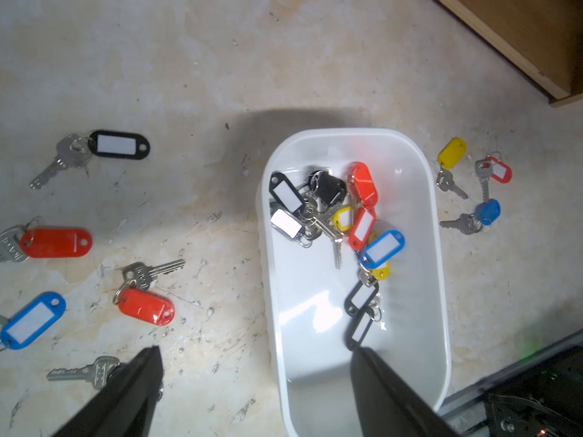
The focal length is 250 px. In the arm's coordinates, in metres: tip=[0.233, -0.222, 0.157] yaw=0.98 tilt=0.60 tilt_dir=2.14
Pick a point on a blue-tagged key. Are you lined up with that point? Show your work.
Blue-tagged key: at (45, 309)
Where the gripper would land if it went straight down: (224, 288)
Error right in the image ~ -0.143 m
Error up in the image ~ -0.009 m
Image right, in the arm's axes = (cos(yaw), sin(yaw)) = (cos(0.98), sin(0.98)) = (0.557, 0.830)
Image up, in the arm's axes = (-sin(yaw), cos(yaw)) = (-0.830, 0.557)
Move = error right * image right + error up * image up = -0.143 * (0.557, 0.830) + (-0.009) * (-0.830, 0.557) = (-0.072, -0.124) m
Goal = tip + move = (0.233, -0.222) + (-0.072, -0.124) = (0.161, -0.346) m
Length of the move = sqrt((-0.072)**2 + (-0.124)**2) = 0.143 m
Lined up (within 0.02 m)? 0.143 >= 0.02, so no
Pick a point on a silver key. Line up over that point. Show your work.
Silver key: at (6, 250)
Where the gripper would land if it went straight down: (224, 288)
Error right in the image ~ -0.171 m
Error up in the image ~ 0.036 m
Image right, in the arm's axes = (cos(yaw), sin(yaw)) = (cos(0.98), sin(0.98)) = (0.557, 0.830)
Image up, in the arm's axes = (-sin(yaw), cos(yaw)) = (-0.830, 0.557)
Move = error right * image right + error up * image up = -0.171 * (0.557, 0.830) + 0.036 * (-0.830, 0.557) = (-0.125, -0.122) m
Goal = tip + move = (0.233, -0.222) + (-0.125, -0.122) = (0.108, -0.344) m
Length of the move = sqrt((-0.125)**2 + (-0.122)**2) = 0.175 m
Lined up before the move (within 0.02 m)? 0.175 >= 0.02, so no
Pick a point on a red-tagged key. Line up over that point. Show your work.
Red-tagged key: at (43, 243)
Where the gripper would land if it went straight down: (224, 288)
Error right in the image ~ -0.145 m
Error up in the image ~ 0.041 m
Image right, in the arm's axes = (cos(yaw), sin(yaw)) = (cos(0.98), sin(0.98)) = (0.557, 0.830)
Image up, in the arm's axes = (-sin(yaw), cos(yaw)) = (-0.830, 0.557)
Move = error right * image right + error up * image up = -0.145 * (0.557, 0.830) + 0.041 * (-0.830, 0.557) = (-0.115, -0.098) m
Goal = tip + move = (0.233, -0.222) + (-0.115, -0.098) = (0.118, -0.320) m
Length of the move = sqrt((-0.115)**2 + (-0.098)**2) = 0.151 m
Lined up before the move (within 0.02 m)? 0.151 >= 0.02, so no
